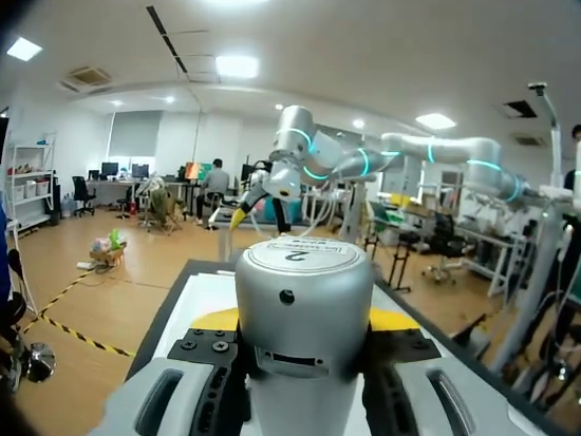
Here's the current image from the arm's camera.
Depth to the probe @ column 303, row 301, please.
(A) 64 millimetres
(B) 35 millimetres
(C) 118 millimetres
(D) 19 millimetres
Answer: A
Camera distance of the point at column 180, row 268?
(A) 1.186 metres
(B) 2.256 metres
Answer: B
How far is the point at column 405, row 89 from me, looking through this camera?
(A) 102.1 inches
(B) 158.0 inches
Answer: A
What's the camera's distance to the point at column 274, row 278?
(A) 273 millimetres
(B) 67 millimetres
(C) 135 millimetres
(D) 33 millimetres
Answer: B
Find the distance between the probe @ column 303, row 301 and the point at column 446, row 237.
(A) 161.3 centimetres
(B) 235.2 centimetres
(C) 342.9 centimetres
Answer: C
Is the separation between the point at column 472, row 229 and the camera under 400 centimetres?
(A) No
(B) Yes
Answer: B
